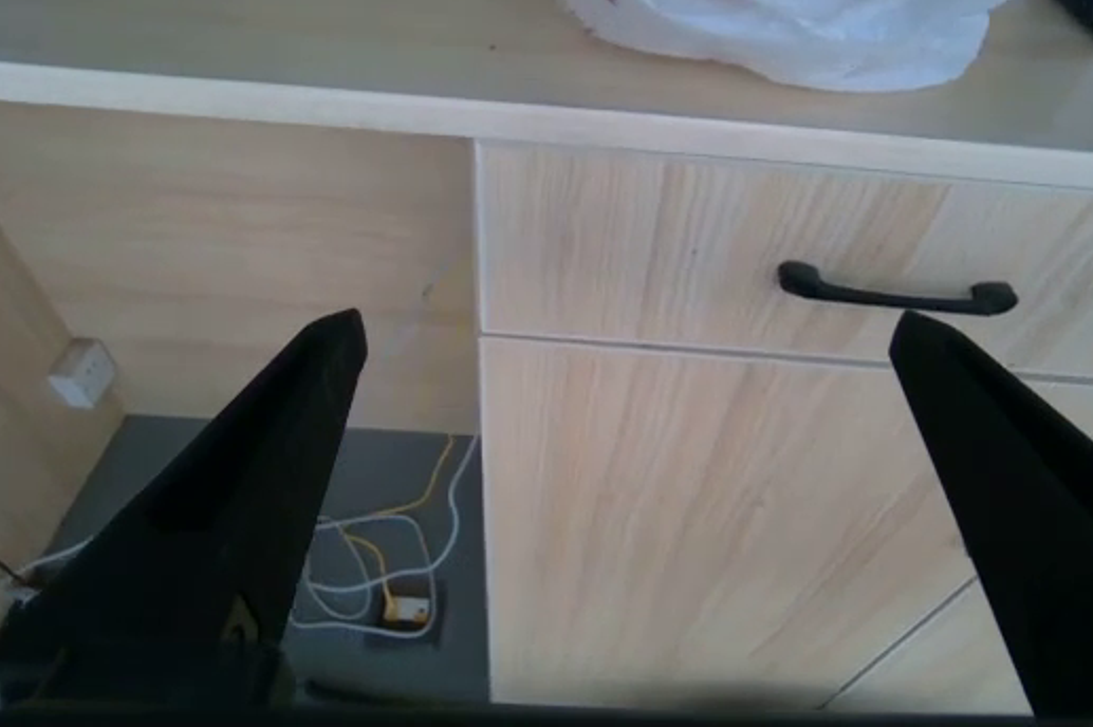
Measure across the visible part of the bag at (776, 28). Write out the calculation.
True span ~ 19.5 cm
Edges: (590, 28), (986, 28)
Span in pixels = 986 - 590 = 396 px
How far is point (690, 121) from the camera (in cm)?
30.6
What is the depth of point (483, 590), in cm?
109.4
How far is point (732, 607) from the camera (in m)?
0.69
